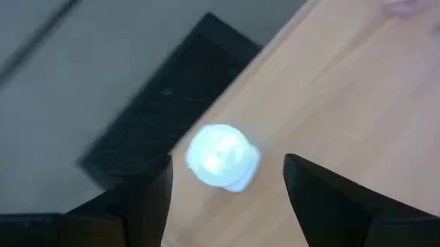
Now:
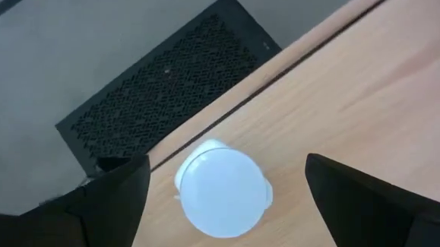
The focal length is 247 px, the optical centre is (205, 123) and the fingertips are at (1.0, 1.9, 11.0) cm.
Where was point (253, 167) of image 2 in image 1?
[242, 136]
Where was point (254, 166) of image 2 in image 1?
[242, 135]
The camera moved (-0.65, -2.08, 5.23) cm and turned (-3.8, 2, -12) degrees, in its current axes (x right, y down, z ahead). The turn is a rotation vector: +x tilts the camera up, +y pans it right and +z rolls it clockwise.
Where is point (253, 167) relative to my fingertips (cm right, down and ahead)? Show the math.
Same point in image 1: (242, 136)
Lens distortion: small
With the camera's turn undone = (242, 136) rotated by (3.8, -2, 12) degrees = (231, 126)
Disparity in y = 126 - 167 = -41 px
Pixels from centre = 126 - 123 = 3 px
Depth = (focal length · move down - pixels from centre · move ahead) / disparity = (247 · (-2.08) - 3 · 5.23) / (-41) = (-513.76 - 15.69) / (-41) = -529.45 / (-41) = 12.9 cm
Right of the camera = (x - centre x) · depth / focal length = (253 - 205) · 12.9 / 247 = 2.5 cm
Down from the camera = (y - centre y) · depth / focal length = (167 - 123) · 12.9 / 247 = 2.3 cm
Offset = (right, down, depth) - fingertips = (2.5, 2.3, 12.9) - (1.0, 1.9, 11.0) = (1.5, 0.4, 1.9) cm
If I closed now, would that point be between the fingertips? no
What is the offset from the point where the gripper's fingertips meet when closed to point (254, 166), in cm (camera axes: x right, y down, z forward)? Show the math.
Same point in image 1: (242, 135)
Lens distortion: small
With the camera's turn undone = (242, 135) rotated by (3.8, -2, 12) degrees = (232, 125)
Disparity in y = 125 - 166 = -41 px
Pixels from centre = 125 - 123 = 2 px
Depth = (focal length · move down - pixels from centre · move ahead) / disparity = (247 · (-2.08) - 2 · 5.23) / (-41) = (-513.76 - 10.46) / (-41) = -524.22 / (-41) = 12.8 cm
Right of the camera = (x - centre x) · depth / focal length = (254 - 205) · 12.8 / 247 = 2.5 cm
Down from the camera = (y - centre y) · depth / focal length = (166 - 123) · 12.8 / 247 = 2.2 cm
Offset = (right, down, depth) - fingertips = (2.5, 2.2, 12.8) - (1.0, 1.9, 11.0) = (1.5, 0.3, 1.8) cm
If I closed now, would that point be between the fingertips? no
